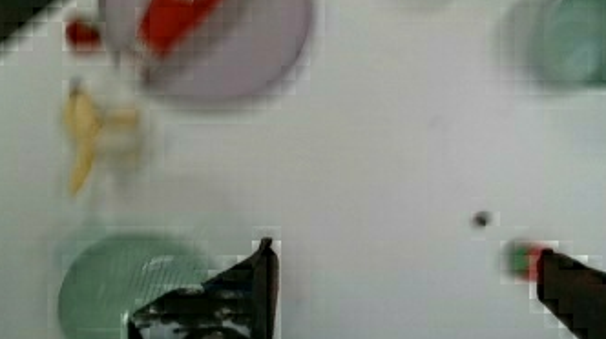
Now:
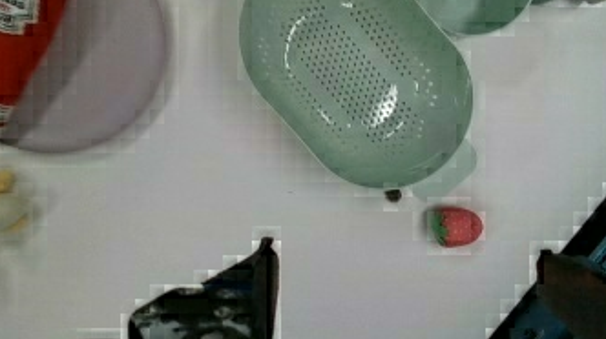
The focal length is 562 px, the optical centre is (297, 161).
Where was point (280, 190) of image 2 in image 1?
[165, 165]
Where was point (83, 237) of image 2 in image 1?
out of view
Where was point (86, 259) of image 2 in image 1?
out of view
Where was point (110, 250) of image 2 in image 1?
out of view
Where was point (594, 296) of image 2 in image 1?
on the gripper
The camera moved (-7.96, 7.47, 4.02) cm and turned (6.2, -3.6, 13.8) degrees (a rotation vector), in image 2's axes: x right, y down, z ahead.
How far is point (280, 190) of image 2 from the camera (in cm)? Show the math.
Match in image 1: (165, 165)
Lens distortion: small
Corrected for the turn = (165, 165) rotated by (-6.2, 3.6, -13.8) degrees = (212, 252)
Shift in x = 212 - 280 = -68 px
Pixels from centre = 212 - 297 = -85 px
Depth = (focal length * move right - pixels from centre * move ahead) / shift = (562 * (-7.96) - (-85) * 4.02) / (-68) = (-4473.52 - (-341.7)) / (-68) = -4131.82 / (-68) = 60.8 cm
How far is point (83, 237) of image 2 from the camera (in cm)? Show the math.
Match in image 1: out of view, so can't triangulate
Depth: about 61.9 cm
